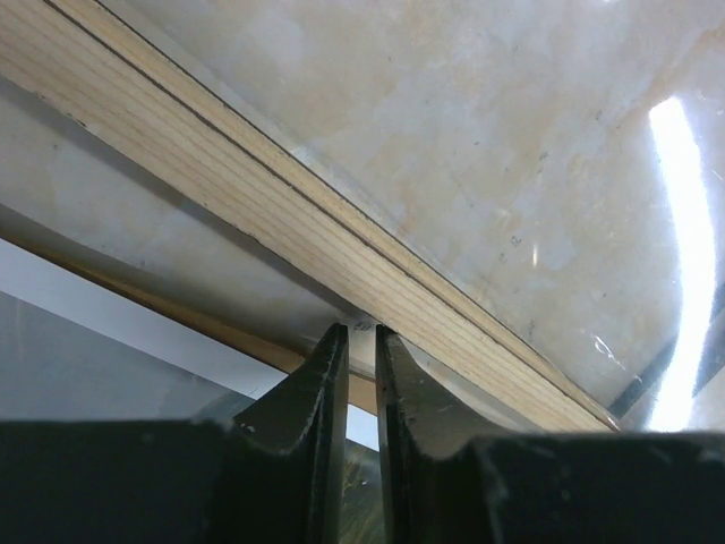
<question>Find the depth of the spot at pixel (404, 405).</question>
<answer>About 0.087 m.</answer>
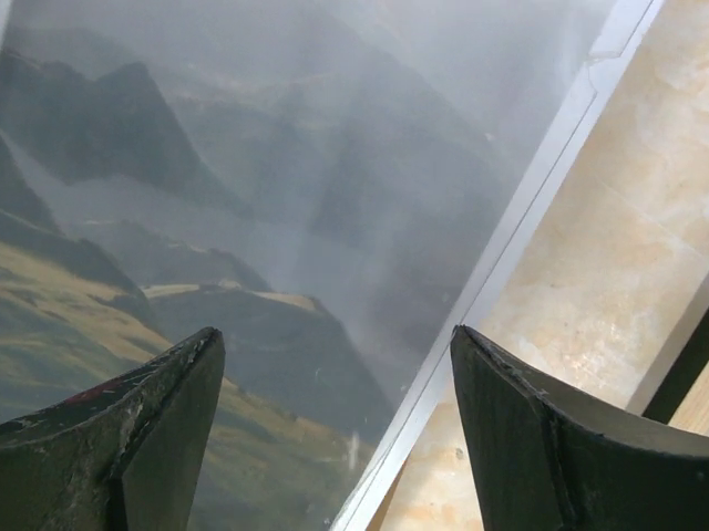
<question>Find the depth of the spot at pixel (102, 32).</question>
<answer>About 0.236 m.</answer>
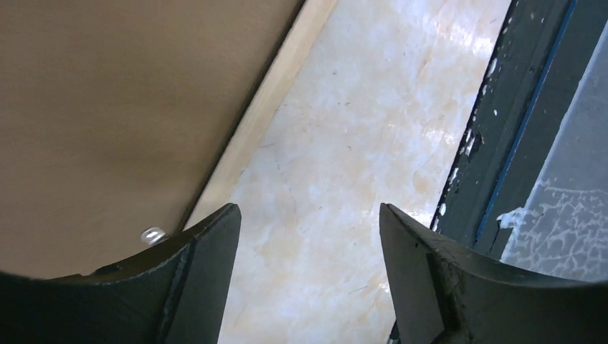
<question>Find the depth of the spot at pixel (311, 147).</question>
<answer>About 0.207 m.</answer>
